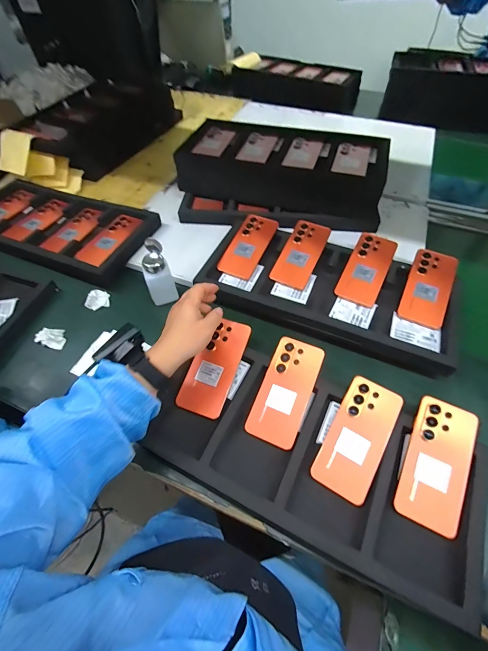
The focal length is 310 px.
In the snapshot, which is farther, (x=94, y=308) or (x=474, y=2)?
(x=474, y=2)

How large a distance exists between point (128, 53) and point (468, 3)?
110.9 cm

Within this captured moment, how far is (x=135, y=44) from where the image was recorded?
1008 millimetres

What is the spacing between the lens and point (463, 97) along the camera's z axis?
0.890 meters

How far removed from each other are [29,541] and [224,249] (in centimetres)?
54.4

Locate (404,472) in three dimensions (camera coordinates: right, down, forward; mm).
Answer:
(223, 204, 426)

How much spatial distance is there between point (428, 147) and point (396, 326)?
2.359 ft

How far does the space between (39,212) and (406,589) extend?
3.114 ft

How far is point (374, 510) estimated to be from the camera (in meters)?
0.397

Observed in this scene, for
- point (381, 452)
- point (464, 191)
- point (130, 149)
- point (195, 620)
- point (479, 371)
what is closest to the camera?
point (195, 620)

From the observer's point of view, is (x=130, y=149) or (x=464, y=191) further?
(x=464, y=191)

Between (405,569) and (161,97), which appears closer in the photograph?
(405,569)

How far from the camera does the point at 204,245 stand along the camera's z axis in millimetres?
701

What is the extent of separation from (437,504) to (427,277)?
386mm

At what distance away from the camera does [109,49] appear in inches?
38.86

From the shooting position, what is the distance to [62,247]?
2.130 ft

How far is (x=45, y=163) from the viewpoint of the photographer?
0.741m

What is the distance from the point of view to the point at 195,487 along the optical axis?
0.440m

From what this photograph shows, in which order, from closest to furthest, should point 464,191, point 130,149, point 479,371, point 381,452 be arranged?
point 381,452 < point 479,371 < point 130,149 < point 464,191

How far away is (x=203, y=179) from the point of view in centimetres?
71.9

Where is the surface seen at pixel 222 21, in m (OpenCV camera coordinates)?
(-0.081, -1.157, 1.172)

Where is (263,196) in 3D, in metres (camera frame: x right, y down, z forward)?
(0.047, -0.304, 0.725)

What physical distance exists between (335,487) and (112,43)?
1.346 meters
